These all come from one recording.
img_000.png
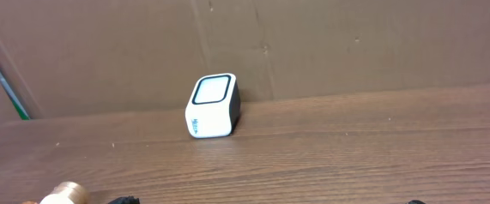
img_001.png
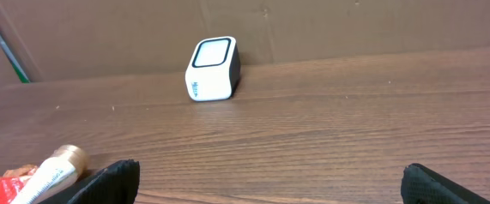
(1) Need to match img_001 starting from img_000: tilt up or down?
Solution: Down.
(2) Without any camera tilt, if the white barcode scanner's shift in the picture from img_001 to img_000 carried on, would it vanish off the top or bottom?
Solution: Bottom.
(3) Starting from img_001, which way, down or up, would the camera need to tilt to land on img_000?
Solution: Up.
